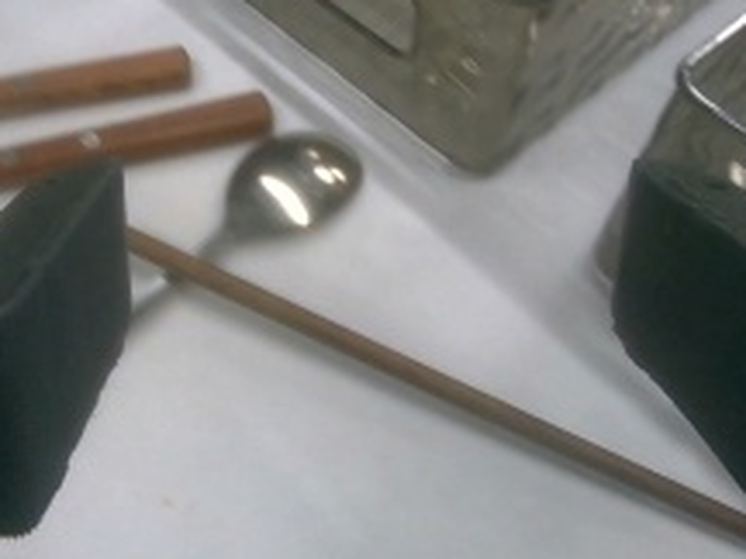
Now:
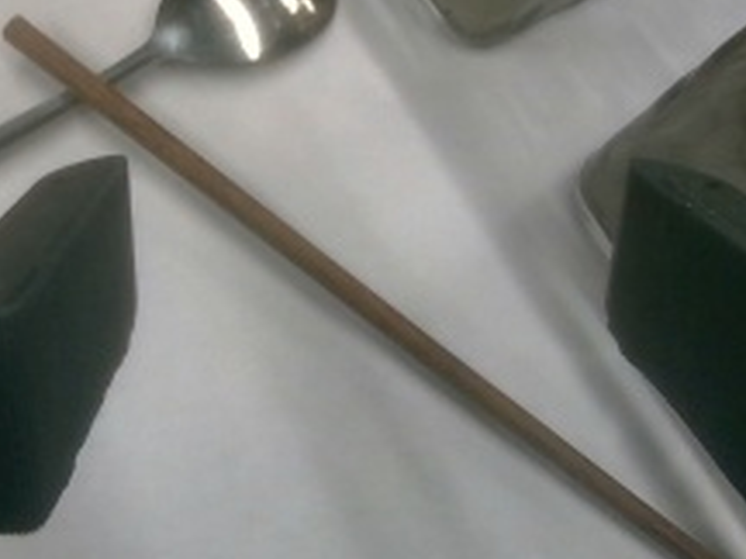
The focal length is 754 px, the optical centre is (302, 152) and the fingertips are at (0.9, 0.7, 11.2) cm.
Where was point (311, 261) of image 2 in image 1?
[396, 364]
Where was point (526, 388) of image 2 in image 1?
[607, 435]
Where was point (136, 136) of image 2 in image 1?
[230, 296]
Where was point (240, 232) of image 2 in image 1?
[331, 358]
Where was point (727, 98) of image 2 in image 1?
[680, 146]
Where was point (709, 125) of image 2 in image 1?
[683, 150]
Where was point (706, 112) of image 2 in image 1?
[674, 145]
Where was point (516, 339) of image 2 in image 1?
[584, 399]
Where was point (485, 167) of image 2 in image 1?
[516, 267]
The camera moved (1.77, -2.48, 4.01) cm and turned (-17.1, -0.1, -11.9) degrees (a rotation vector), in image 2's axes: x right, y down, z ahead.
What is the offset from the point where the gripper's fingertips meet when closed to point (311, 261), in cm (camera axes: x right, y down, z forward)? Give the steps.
Same point in image 1: (396, 364)
Lens distortion: small
Without the rotation = (396, 364) rotated by (17.1, 0.1, 11.9) degrees = (372, 149)
Parallax in y = 149 - 261 = -112 px
Pixels from centre = 149 - 152 = -3 px
Depth = (focal length * move down - pixels from centre * move ahead) / parallax = (754 * (-2.48) - (-3) * 4.01) / (-112) = (-1869.92 - (-12.03)) / (-112) = -1857.89 / (-112) = 16.6 cm
Right of the camera = (x - centre x) * depth / focal length = (311 - 302) * 16.6 / 754 = 0.2 cm
Down from the camera = (y - centre y) * depth / focal length = (261 - 152) * 16.6 / 754 = 2.4 cm
Offset = (right, down, depth) - fingertips = (0.2, 2.4, 16.6) - (0.9, 0.7, 11.2) = (-0.7, 1.7, 5.4) cm
Between the fingers? no
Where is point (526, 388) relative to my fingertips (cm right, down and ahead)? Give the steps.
Same point in image 1: (607, 435)
Lens distortion: small
Without the rotation = (607, 435) rotated by (17.1, 0.1, 11.9) degrees = (548, 251)
Parallax in y = 251 - 388 = -137 px
Pixels from centre = 251 - 152 = 99 px
Depth = (focal length * move down - pixels from centre * move ahead) / parallax = (754 * (-2.48) - 99 * 4.01) / (-137) = (-1869.92 - 396.99) / (-137) = -2266.91 / (-137) = 16.5 cm
Right of the camera = (x - centre x) * depth / focal length = (526 - 302) * 16.5 / 754 = 4.9 cm
Down from the camera = (y - centre y) * depth / focal length = (388 - 152) * 16.5 / 754 = 5.2 cm
Offset = (right, down, depth) - fingertips = (4.9, 5.2, 16.5) - (0.9, 0.7, 11.2) = (4.0, 4.5, 5.3) cm
Between the fingers? no
